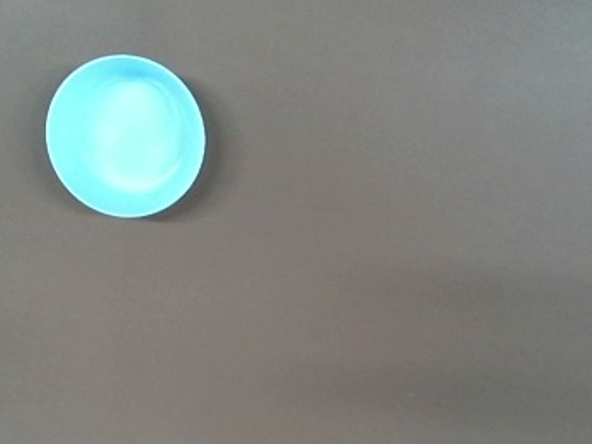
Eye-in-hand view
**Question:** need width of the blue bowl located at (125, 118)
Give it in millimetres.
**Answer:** 122 millimetres

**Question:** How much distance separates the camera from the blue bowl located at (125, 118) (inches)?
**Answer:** 20.9 inches

